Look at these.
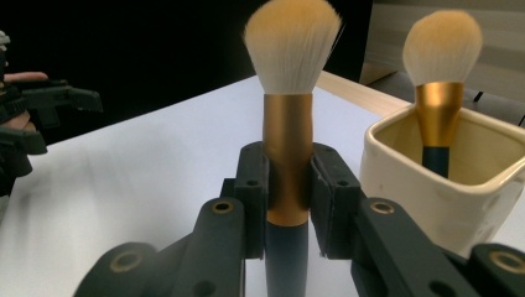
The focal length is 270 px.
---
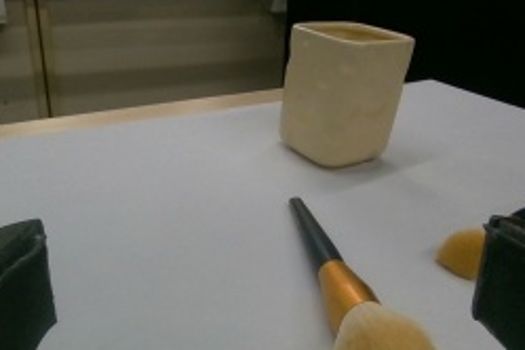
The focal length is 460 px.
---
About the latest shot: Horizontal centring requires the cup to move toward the left.
